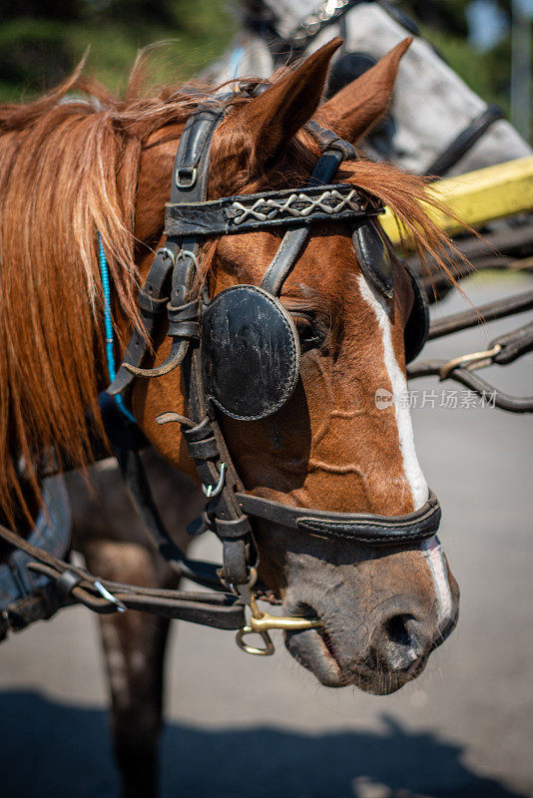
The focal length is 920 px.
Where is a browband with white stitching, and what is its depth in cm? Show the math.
Pixel: (268, 210)
Edges: (167, 220), (378, 200)
Apparent size = sqrt((378 - 167)^2 + (220 - 200)^2) = 212 px
Physical size: about 20.0 cm
Distance from the camera = focal length * physical size / apparent size = 920 * 20.0 / 212 = 86.8 cm
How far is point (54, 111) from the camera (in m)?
1.010
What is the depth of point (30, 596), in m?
1.096
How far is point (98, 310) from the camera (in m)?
0.940
